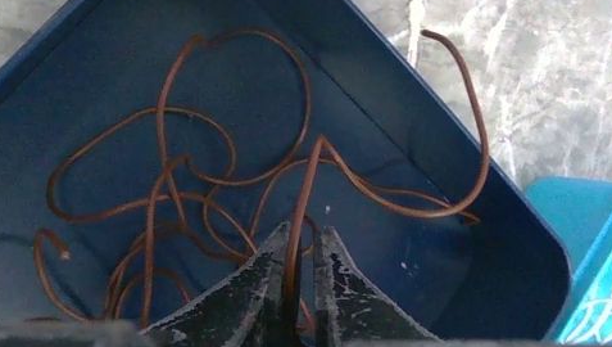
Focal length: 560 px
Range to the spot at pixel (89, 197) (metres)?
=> Its depth is about 0.186 metres.
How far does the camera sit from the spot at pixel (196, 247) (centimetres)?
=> Roughly 20.2 centimetres from the viewpoint.
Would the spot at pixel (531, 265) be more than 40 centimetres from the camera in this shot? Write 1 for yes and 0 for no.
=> 0
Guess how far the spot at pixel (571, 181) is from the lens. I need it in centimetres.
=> It's 24.4 centimetres away.
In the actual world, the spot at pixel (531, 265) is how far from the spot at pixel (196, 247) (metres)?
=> About 0.127 metres apart.
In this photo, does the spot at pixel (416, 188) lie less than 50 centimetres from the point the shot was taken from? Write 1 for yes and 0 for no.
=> 1
